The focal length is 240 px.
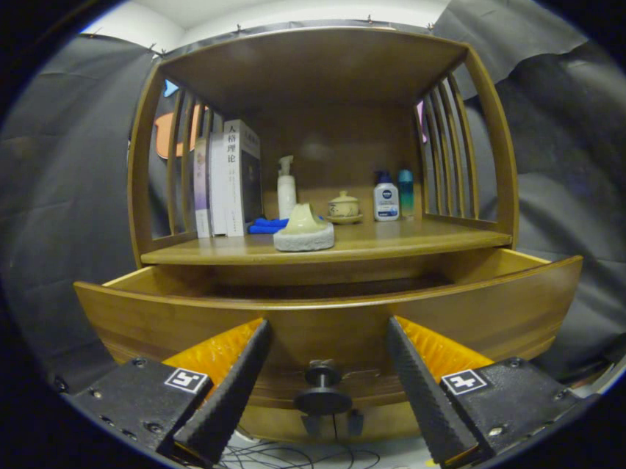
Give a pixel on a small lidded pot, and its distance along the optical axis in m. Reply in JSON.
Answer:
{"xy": [344, 207], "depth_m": 0.515}

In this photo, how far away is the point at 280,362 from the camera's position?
0.498 ft

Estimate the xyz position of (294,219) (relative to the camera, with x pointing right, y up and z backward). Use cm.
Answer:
(-2.2, 2.0, -28.3)

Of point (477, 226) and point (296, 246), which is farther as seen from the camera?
point (477, 226)

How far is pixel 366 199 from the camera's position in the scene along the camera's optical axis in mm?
590

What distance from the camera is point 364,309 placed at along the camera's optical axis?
0.142 m

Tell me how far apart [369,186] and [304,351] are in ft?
1.700

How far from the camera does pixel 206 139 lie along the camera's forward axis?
0.422 metres

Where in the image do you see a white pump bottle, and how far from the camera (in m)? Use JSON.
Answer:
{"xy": [286, 189], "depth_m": 0.553}

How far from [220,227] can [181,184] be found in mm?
131

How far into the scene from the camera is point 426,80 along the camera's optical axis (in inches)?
14.27

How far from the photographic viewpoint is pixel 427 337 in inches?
4.24

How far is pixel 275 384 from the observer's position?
15.5cm

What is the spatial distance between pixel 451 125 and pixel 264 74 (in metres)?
0.392

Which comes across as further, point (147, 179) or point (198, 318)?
point (147, 179)

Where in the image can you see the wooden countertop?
(416, 241)

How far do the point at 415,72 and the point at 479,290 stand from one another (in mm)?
485

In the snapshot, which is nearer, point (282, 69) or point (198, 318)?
point (198, 318)

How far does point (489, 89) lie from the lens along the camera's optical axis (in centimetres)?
20.6

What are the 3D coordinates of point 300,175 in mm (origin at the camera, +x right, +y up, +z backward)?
(-35, 173, -593)

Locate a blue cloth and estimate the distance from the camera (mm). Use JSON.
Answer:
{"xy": [267, 225], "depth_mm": 467}
